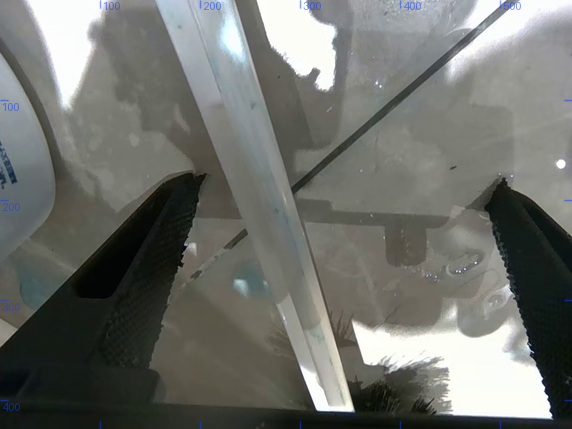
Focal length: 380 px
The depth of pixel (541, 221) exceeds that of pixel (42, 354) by 3.0 centimetres.
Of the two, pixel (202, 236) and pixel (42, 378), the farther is pixel (202, 236).
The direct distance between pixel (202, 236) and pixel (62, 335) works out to 7.7 centimetres.
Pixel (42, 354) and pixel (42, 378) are 0.5 centimetres apart.
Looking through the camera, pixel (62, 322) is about 7.1 centimetres away.
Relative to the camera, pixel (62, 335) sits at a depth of 6.9 centimetres.
